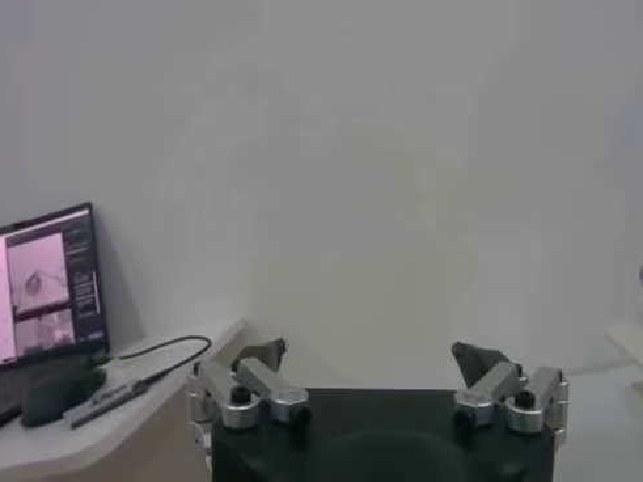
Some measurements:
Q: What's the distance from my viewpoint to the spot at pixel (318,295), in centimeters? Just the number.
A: 70.1
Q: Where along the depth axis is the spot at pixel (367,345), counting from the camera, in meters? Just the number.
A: 0.686
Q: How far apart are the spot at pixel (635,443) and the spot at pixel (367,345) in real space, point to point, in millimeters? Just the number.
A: 368
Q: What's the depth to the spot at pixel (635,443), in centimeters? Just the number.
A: 45.4
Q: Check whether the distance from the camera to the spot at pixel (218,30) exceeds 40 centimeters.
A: Yes
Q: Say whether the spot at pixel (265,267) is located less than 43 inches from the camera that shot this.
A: Yes
